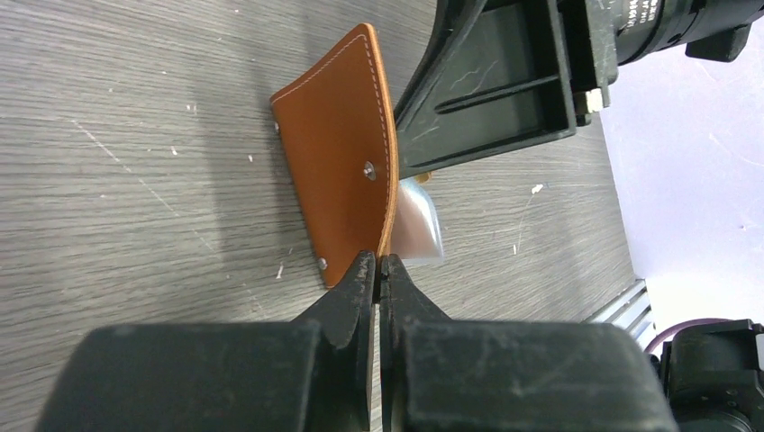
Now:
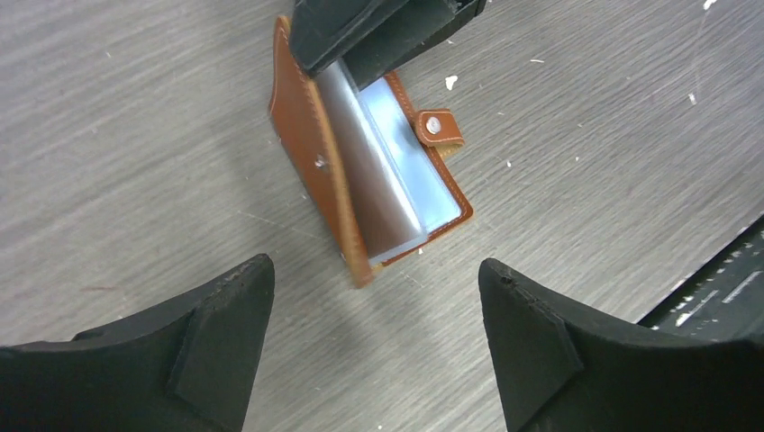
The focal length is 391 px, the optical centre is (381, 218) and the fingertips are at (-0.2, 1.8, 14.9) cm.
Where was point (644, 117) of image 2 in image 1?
[486, 246]
